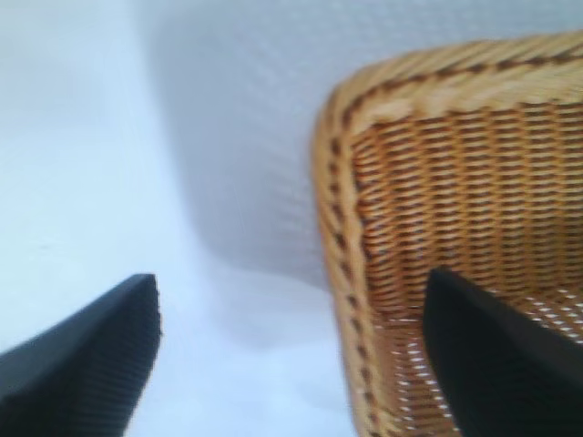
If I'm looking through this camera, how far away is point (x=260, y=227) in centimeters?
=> 27.1
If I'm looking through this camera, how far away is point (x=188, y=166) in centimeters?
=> 25.4
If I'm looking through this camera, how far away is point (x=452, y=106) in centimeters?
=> 25.1
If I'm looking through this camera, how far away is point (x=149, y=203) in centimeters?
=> 25.5
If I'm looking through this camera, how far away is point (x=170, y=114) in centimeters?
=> 24.5
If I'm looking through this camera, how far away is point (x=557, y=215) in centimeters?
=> 28.3
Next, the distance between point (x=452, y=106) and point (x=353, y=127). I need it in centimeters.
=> 10.0
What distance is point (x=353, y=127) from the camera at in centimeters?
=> 17.6
